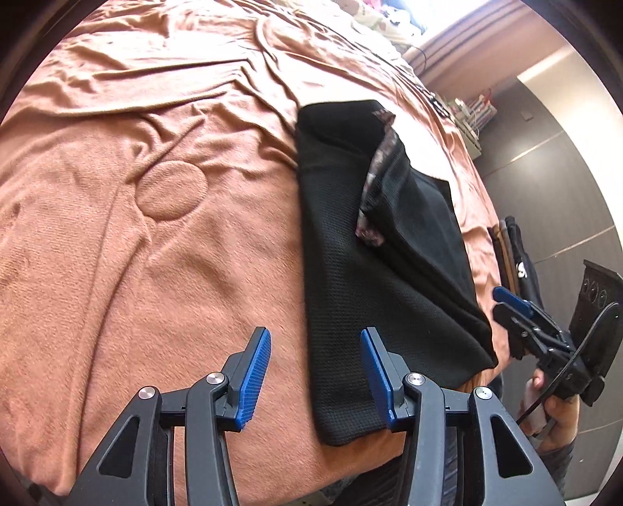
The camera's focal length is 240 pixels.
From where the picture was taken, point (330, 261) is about 17.3 centimeters away.
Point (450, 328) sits 20.9 centimeters from the camera.
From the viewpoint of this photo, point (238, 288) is 15.4 centimeters away.
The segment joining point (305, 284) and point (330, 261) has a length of 2.5 centimeters.
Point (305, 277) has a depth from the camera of 17.7 centimeters.
